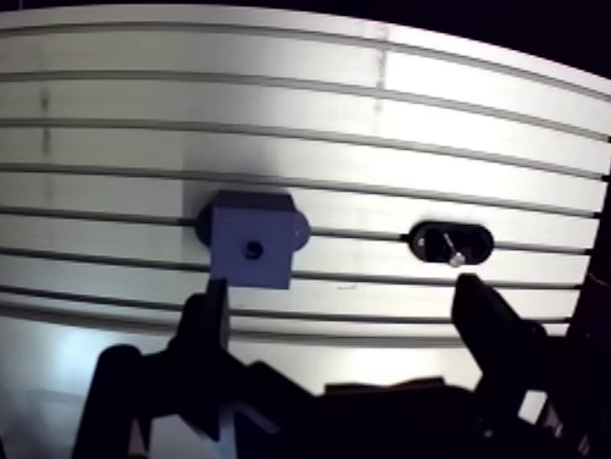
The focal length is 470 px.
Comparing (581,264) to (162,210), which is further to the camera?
(581,264)

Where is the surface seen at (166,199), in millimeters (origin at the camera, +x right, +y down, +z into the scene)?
(-143, -31, 467)

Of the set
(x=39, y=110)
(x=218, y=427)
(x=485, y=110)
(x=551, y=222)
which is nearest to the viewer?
(x=218, y=427)

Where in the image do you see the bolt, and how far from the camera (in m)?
(456,258), 0.466 m

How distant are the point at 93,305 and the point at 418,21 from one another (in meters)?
0.48

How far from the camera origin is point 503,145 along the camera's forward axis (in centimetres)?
48.7

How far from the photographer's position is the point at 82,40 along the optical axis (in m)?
0.41

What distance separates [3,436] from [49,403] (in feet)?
0.41

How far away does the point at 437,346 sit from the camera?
0.55 meters

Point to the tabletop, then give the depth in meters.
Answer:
(233,121), 0.451 meters

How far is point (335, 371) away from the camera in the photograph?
0.54 meters

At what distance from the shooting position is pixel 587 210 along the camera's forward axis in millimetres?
525

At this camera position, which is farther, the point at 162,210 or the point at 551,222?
the point at 551,222

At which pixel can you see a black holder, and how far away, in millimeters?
(426,238), 497 millimeters

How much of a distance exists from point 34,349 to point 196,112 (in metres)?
0.35

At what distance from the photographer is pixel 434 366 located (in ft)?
1.81

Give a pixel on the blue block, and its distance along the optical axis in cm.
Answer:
(253, 241), 42.0 cm

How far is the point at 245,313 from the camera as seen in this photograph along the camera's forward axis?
51.7 cm

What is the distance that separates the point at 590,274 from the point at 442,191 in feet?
5.32

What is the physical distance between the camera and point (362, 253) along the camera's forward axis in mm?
507

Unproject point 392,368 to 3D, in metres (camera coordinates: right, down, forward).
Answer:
(0.107, 0.167, 0.547)
